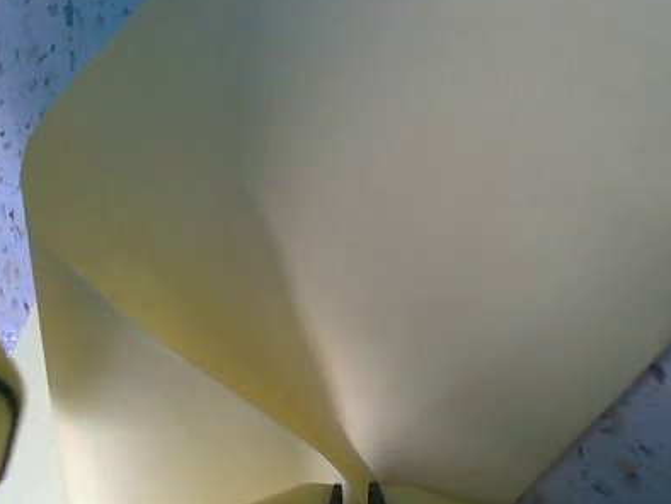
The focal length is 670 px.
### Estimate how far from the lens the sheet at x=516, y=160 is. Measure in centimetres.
8.1

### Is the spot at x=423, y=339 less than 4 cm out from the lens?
No

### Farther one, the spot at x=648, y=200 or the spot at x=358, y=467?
spot at x=358, y=467

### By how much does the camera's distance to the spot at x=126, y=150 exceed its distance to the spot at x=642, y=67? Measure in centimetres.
5.1

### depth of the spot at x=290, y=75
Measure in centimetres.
10.1

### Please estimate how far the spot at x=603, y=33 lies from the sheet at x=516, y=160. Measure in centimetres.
1.7

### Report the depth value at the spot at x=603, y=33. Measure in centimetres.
7.5

